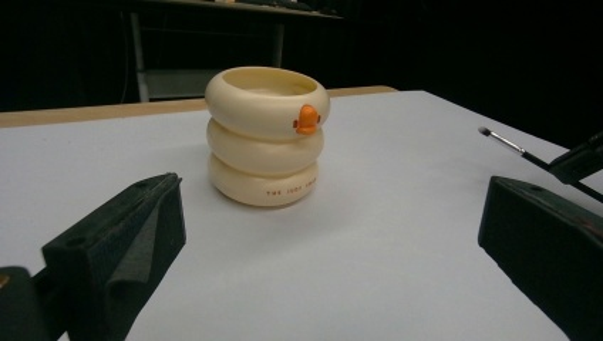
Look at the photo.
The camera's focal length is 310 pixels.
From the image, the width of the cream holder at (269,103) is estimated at 95 mm.
